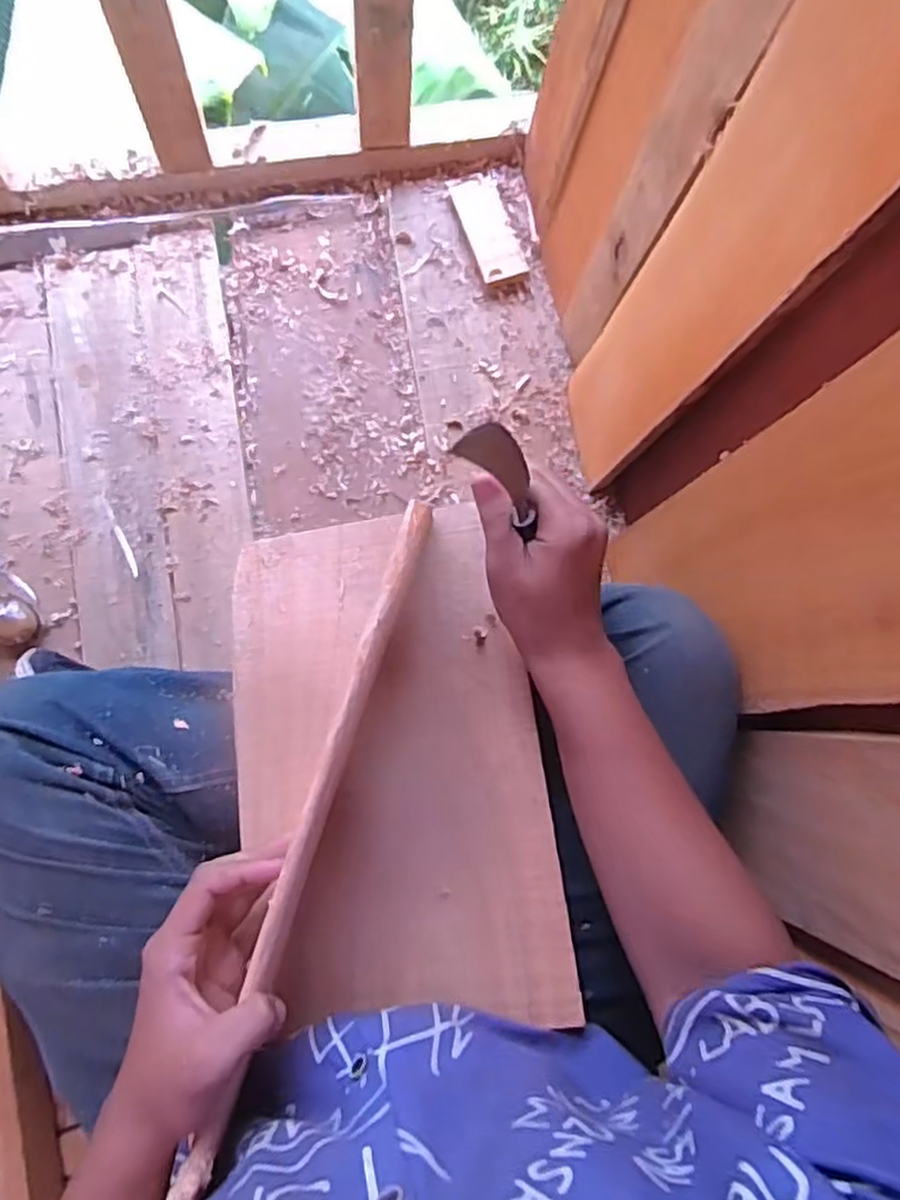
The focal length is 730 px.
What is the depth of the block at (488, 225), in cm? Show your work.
Endpoints: (468, 179), (510, 283)
Physical span ~ 11.7 cm
Span in the image = sqrt((510 - 468)**2 + (283 - 179)**2) = 112 px
Depth = focal length * physical span / span in the image = 730 * 11.7 / 112 = 76.3 cm
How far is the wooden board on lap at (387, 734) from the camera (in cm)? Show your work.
Endpoints: (410, 503), (431, 1001)
Physical span ~ 32.7 cm
Span in the image = sqrt((431 - 410)**2 + (1001 - 503)**2) = 498 px
Depth = focal length * physical span / span in the image = 730 * 32.7 / 498 = 47.9 cm
